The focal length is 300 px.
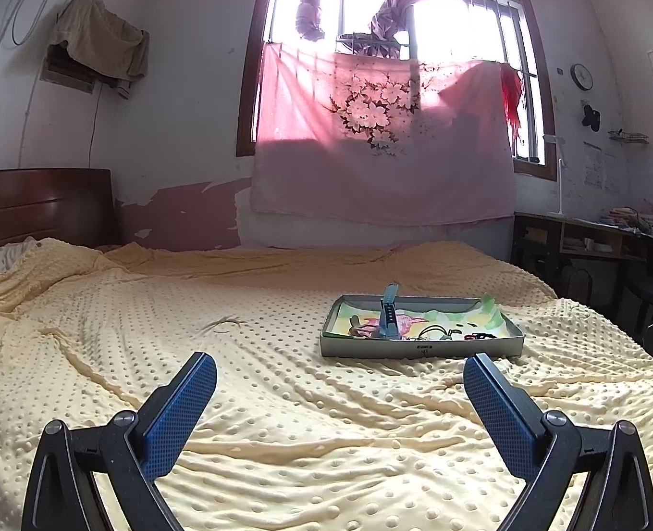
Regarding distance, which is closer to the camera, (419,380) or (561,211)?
(419,380)

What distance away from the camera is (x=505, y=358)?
398 millimetres

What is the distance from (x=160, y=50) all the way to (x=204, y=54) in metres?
0.370

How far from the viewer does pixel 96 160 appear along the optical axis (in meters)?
1.413

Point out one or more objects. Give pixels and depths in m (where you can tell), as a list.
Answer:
- yellow bedspread (152,321): 0.552 m
- grey tray (421,348): 0.429 m
- dark bracelet (479,335)
- wooden headboard (32,205)
- blue watch strap (388,313): 0.505 m

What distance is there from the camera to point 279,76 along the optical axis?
1320mm

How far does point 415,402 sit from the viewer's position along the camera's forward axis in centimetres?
32.2

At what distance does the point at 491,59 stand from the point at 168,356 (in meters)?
2.039

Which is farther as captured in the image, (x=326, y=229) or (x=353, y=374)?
(x=326, y=229)

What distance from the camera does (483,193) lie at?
130.3 cm

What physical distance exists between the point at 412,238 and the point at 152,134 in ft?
5.153

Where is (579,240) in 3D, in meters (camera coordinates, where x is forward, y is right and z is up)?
(1.024, 1.198, 0.129)

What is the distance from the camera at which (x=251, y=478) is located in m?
0.202

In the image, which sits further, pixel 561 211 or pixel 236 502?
pixel 561 211

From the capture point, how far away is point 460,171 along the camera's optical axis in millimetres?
1307

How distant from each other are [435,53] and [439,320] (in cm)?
150.9

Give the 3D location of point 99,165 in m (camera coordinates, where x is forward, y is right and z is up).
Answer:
(1.421, -1.480, 0.651)

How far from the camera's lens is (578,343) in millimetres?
404
